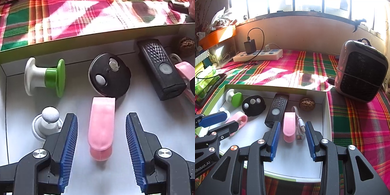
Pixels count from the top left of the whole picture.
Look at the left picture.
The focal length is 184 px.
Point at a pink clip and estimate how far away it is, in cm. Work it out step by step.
Position in the image: (101, 128)
Opposite edges: (89, 128), (114, 130)
Apparent size = √((114 − 89)² + (130 − 128)²) = 25 px
Actual size ≈ 1.8 cm
Depth = focal length × actual size / apparent size = 184 × 1.8 / 25 = 13.2 cm
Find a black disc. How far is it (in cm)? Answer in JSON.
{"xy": [109, 75], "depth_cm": 16.2}
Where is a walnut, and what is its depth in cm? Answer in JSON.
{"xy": [186, 46], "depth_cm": 19.1}
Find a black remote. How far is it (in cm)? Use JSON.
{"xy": [161, 69], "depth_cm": 16.6}
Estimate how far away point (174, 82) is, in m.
0.16
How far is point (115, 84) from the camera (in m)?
0.16
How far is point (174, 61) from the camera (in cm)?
19.3
